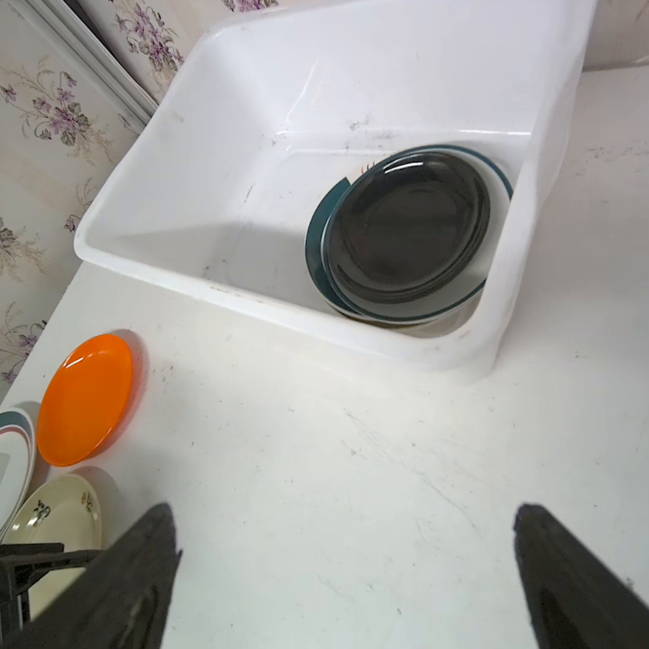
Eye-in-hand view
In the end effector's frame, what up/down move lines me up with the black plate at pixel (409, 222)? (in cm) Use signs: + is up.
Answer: -3.3
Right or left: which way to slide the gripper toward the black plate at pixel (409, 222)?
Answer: right
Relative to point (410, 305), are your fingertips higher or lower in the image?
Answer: lower
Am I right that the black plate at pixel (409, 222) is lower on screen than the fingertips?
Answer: no
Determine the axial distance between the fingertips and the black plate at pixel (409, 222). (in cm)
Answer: 31.4
